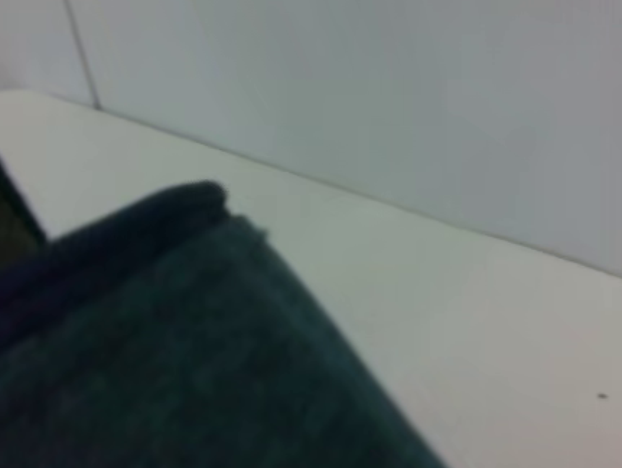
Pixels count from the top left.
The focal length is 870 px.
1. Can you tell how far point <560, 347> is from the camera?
~31.3 cm
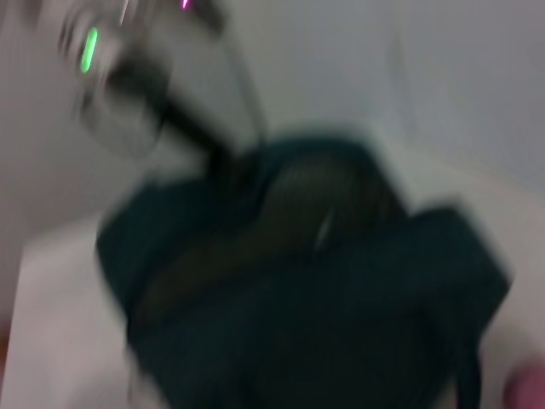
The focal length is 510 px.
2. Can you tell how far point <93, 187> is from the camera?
~119.2 cm
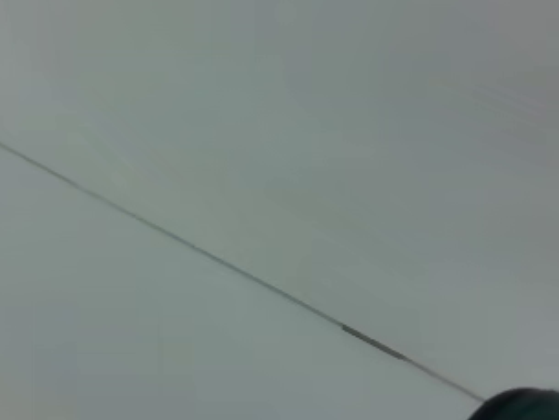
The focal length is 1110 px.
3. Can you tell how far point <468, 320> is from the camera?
~61.1 cm
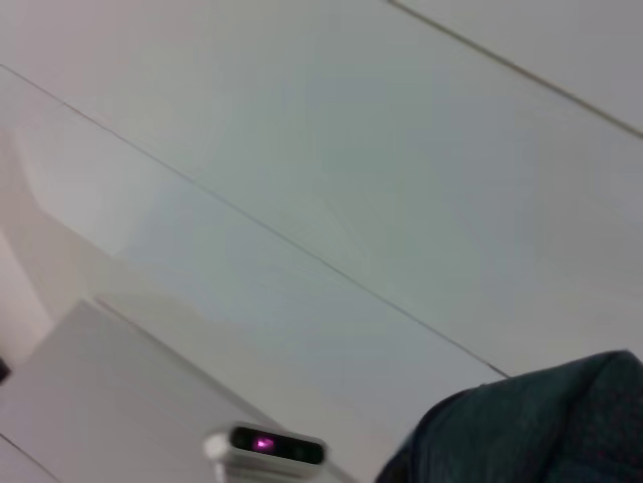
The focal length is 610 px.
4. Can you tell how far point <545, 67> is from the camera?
~41.4 cm
